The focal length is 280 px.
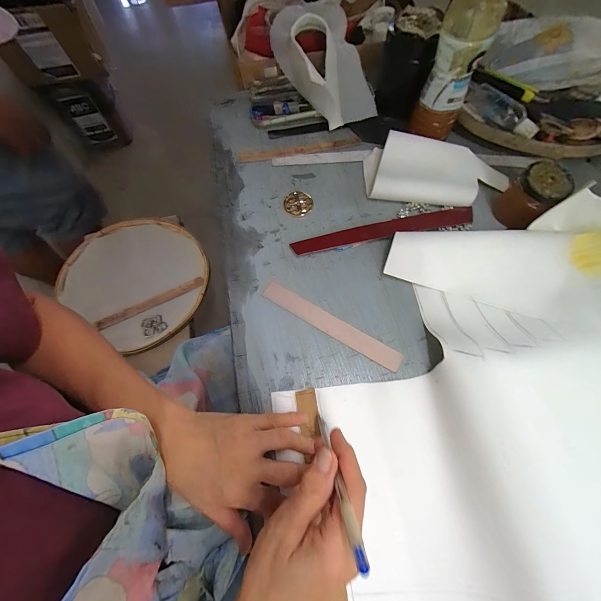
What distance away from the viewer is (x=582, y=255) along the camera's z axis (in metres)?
0.352

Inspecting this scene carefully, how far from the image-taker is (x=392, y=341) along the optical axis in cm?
34.4

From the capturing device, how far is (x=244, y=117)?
499 mm

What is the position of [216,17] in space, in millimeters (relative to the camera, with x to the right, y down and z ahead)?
(-563, -1891, 1844)

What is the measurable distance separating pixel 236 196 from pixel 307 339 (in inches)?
10.28

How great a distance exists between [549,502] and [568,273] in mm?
254

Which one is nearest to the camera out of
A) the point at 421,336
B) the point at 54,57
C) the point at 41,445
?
the point at 41,445

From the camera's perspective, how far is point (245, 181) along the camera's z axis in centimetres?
45.3

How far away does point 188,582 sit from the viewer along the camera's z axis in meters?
0.285

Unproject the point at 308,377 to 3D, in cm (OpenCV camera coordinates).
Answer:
(0.9, 9.3, 33.3)

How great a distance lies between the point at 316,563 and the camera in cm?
18.8

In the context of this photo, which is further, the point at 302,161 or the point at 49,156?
the point at 49,156

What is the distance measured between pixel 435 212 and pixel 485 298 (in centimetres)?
14.2

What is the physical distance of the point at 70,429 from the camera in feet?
0.649

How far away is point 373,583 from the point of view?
25.8cm

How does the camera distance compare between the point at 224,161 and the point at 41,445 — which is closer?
the point at 41,445

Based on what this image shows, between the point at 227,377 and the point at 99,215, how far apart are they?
0.682m

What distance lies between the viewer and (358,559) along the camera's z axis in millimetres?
163

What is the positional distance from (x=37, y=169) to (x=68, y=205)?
0.385ft

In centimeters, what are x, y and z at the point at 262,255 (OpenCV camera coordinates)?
(-5.5, -6.5, 39.9)

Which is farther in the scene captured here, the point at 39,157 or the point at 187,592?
the point at 39,157

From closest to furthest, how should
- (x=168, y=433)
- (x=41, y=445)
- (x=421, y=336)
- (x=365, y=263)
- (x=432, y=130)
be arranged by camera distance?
(x=41, y=445)
(x=168, y=433)
(x=421, y=336)
(x=365, y=263)
(x=432, y=130)

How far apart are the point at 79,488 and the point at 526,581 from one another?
0.365 metres
